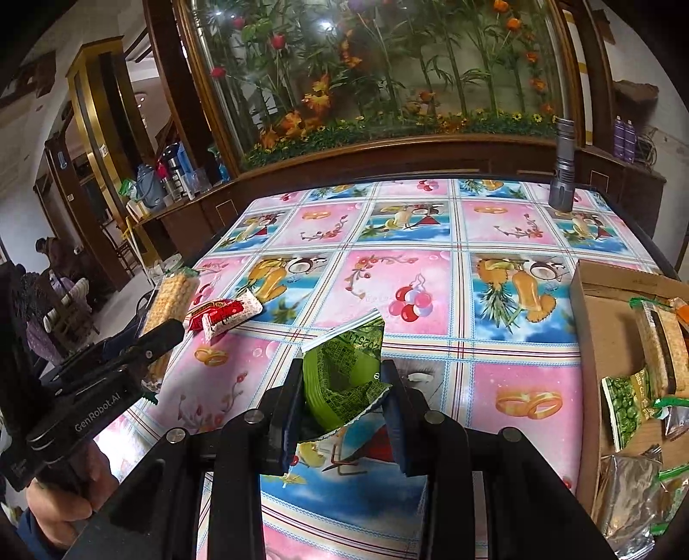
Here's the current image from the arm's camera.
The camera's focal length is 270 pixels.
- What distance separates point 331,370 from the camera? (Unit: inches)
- Looks like 4 in.
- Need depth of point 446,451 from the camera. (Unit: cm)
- Around 6 cm.
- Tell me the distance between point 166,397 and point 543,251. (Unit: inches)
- About 18 in, straight-line.
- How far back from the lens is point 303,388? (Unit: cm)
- The camera is 10 cm from point 303,388.
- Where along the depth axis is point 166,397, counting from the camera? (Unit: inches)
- Its depth is about 9 in.
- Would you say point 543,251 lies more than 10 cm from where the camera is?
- yes
